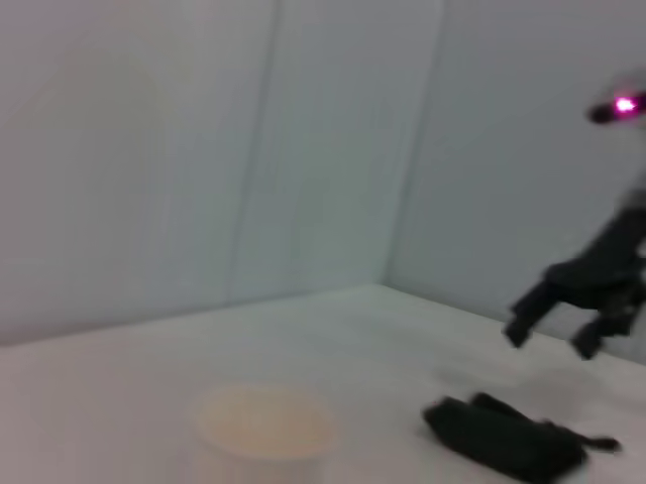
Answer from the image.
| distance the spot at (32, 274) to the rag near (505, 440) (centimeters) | 41 |
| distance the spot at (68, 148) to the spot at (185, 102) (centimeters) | 13 |
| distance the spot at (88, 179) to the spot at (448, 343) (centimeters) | 46 |
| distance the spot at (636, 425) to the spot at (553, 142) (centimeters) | 45 |
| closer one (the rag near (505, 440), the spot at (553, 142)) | rag near (505, 440) |
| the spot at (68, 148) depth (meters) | 0.53 |
